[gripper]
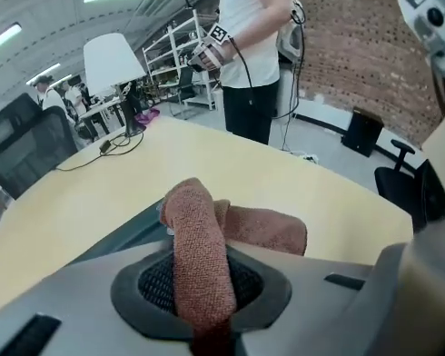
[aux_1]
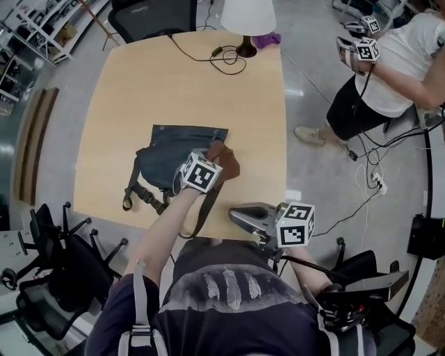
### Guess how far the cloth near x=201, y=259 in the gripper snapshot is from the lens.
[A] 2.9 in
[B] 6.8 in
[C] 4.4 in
A

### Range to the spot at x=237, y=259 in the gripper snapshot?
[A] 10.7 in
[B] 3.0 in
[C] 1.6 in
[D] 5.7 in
B

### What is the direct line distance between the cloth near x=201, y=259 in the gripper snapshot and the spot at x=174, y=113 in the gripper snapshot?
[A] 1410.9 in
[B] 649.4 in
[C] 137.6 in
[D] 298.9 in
C

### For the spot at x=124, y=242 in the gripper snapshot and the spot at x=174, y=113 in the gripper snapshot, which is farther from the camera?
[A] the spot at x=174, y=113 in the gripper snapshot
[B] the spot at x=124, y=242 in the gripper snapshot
A

